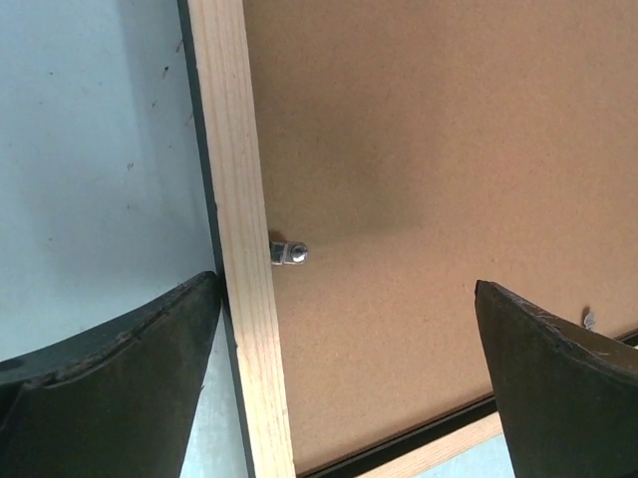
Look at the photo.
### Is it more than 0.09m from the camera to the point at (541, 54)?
yep

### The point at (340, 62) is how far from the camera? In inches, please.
about 6.0in

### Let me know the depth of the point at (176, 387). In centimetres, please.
about 11.1cm

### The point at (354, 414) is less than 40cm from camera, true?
yep

